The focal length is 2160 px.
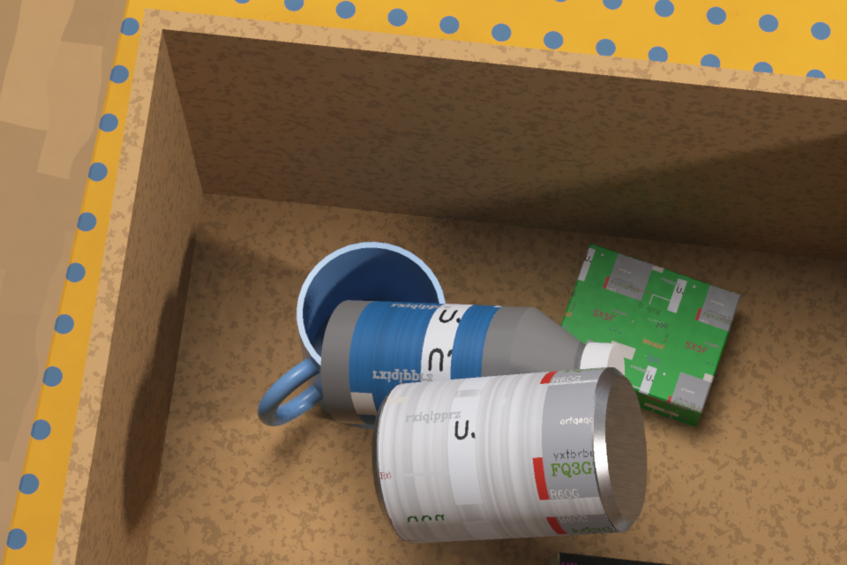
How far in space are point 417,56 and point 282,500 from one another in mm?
281

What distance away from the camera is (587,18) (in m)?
1.275

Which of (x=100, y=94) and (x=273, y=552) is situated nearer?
(x=273, y=552)

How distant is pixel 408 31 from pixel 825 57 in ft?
0.803

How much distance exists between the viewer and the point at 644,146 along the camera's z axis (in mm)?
1100

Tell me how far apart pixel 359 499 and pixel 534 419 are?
251 mm

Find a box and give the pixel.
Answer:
(654, 327)

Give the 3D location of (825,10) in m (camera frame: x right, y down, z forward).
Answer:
(0.237, -0.161, 1.278)

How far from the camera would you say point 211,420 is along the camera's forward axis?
1192 millimetres

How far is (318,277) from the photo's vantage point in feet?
3.721

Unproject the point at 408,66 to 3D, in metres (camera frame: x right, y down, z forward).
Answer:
(-0.007, -0.104, 1.039)

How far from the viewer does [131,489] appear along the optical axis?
3.570 feet

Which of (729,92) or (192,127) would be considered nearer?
(729,92)

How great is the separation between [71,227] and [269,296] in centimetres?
79.3

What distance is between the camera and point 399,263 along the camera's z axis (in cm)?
114.5

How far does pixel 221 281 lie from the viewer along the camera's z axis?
1.218 meters

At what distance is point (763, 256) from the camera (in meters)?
1.225

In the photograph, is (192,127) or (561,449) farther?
(192,127)
